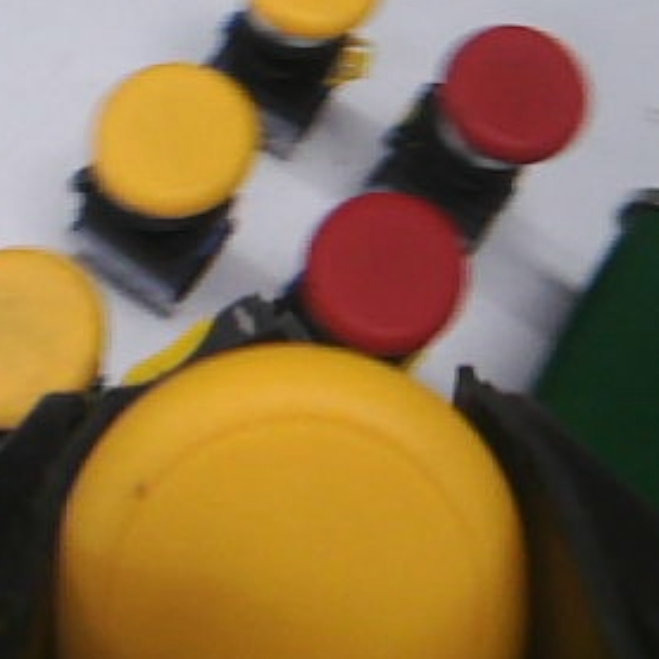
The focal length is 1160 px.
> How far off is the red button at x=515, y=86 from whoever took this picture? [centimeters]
28.5 centimeters
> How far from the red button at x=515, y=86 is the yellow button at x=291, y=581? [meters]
0.208 meters
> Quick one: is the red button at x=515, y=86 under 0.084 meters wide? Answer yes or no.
Yes
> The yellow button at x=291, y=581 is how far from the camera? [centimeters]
9.3 centimeters
